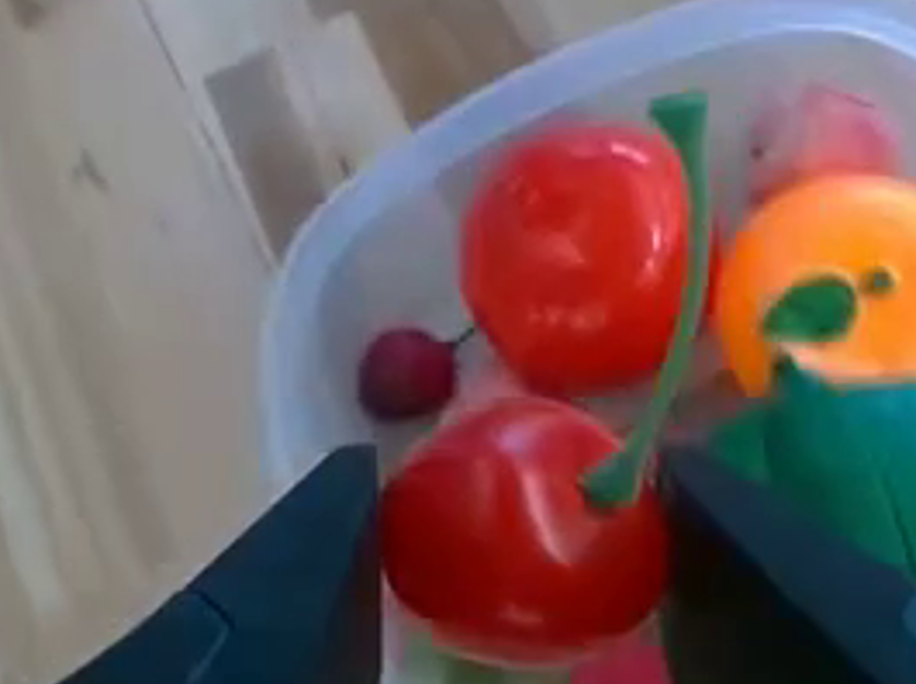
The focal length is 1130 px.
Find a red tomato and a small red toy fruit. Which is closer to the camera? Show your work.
Red tomato: pixel (578, 247), depth ~ 22.2 cm
Small red toy fruit: pixel (489, 537), depth ~ 9.6 cm
Comparison: 9.6 < 22.2
Closer: small red toy fruit
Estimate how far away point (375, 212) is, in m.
0.277
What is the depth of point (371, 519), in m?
0.090
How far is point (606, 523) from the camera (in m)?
0.097
